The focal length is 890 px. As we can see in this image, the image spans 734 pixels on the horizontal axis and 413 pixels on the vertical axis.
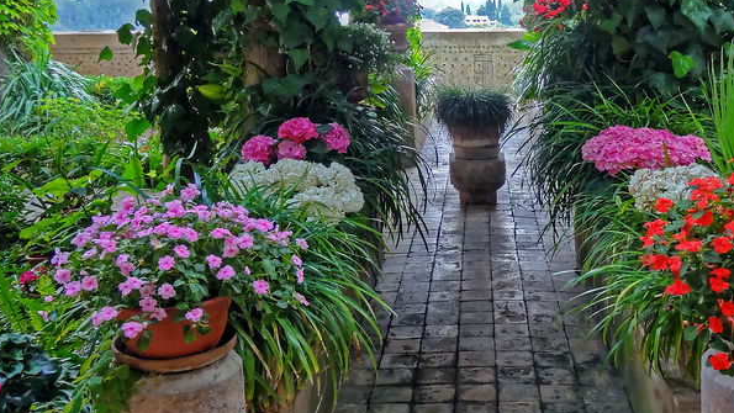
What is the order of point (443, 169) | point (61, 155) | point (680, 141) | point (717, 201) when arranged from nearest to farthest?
point (717, 201) → point (680, 141) → point (61, 155) → point (443, 169)

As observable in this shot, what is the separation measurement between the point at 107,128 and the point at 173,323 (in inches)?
241

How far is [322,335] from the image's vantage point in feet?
9.04

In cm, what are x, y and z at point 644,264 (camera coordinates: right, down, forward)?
(74, 15, 230)

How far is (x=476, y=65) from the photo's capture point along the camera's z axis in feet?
33.8

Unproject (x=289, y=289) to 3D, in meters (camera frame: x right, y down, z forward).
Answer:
(-0.21, 0.22, 2.42)

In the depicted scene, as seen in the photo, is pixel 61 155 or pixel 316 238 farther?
pixel 61 155

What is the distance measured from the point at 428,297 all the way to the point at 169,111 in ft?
5.20

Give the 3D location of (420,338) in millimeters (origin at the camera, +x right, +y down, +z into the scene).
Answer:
(237, 586, 3926)

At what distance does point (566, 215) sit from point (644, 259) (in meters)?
2.17

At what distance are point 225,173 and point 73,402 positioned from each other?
172cm

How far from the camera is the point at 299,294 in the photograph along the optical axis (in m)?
2.54

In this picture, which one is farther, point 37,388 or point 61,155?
point 61,155

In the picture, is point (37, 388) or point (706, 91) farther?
point (706, 91)

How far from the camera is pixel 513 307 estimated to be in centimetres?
421

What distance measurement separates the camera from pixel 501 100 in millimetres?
5916

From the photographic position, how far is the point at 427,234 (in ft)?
18.0

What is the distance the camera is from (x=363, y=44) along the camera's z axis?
4605 millimetres

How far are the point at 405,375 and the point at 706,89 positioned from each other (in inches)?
75.3

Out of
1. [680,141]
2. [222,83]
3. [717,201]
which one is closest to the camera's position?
[717,201]

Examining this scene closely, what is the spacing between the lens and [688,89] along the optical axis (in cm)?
410

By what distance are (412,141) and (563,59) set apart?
1.99 metres

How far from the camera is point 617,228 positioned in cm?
320
